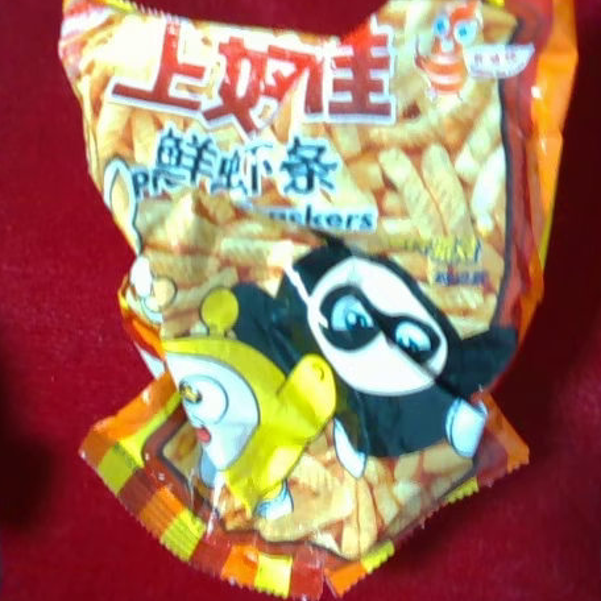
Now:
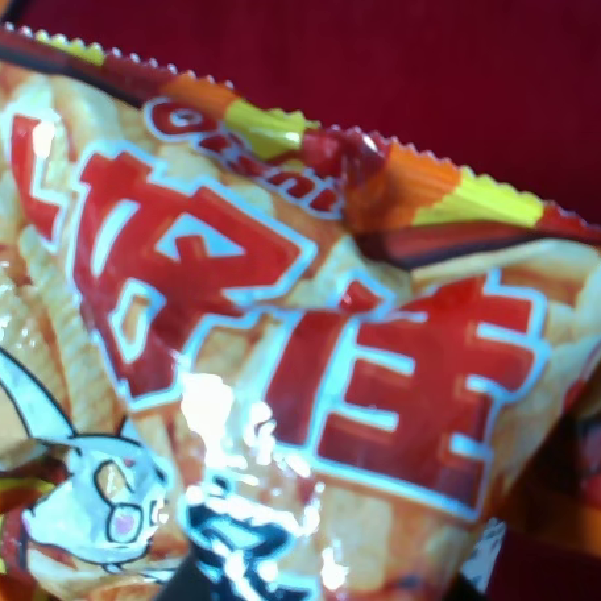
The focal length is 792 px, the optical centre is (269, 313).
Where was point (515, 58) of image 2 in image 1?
hidden
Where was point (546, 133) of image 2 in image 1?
hidden
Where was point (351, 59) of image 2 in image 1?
hidden
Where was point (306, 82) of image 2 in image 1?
hidden
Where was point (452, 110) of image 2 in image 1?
hidden
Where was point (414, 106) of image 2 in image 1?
hidden
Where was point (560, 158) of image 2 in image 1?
hidden
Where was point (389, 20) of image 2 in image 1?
hidden
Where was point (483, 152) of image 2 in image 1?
hidden
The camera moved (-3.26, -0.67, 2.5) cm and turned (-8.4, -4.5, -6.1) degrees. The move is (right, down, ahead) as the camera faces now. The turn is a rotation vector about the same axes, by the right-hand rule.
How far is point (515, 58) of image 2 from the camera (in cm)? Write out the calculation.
Same point in image 1: hidden, so can't triangulate
Depth ≈ 23.7 cm
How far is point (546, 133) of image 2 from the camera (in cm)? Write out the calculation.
Same point in image 1: hidden, so can't triangulate
Depth ≈ 24.1 cm
